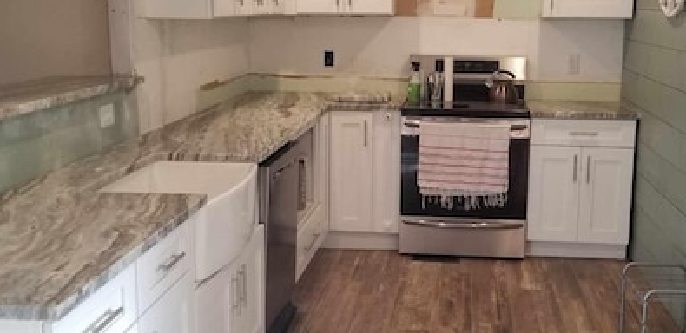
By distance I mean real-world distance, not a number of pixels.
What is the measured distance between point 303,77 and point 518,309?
2.21 metres

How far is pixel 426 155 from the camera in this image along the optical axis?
4.51 m

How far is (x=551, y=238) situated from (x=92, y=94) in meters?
2.76

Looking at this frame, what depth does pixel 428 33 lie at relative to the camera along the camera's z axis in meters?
5.05

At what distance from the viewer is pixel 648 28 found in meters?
4.18

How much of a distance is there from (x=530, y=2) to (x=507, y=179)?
123 cm

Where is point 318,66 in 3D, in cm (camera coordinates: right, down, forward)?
(-16, -67, 522)

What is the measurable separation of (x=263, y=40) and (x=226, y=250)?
2823 millimetres

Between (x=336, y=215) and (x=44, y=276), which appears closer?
(x=44, y=276)

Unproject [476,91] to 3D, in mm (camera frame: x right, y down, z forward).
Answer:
(855, -483, 4915)

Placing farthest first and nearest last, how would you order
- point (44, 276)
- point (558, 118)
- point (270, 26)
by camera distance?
point (270, 26)
point (558, 118)
point (44, 276)

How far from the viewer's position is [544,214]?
456cm

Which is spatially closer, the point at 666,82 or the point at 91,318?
the point at 91,318

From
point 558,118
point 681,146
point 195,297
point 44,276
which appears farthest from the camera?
point 558,118

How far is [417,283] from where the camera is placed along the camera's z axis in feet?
14.1

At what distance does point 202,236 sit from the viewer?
250 cm

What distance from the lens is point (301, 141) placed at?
4028 millimetres

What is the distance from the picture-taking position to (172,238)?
90.6 inches

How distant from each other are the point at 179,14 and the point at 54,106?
87 centimetres

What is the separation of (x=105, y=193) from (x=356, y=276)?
83.5 inches

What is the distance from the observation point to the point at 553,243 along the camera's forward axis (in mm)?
4655

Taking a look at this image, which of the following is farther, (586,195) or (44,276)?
(586,195)

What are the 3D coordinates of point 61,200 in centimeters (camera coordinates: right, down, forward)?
(-85, 10, 248)
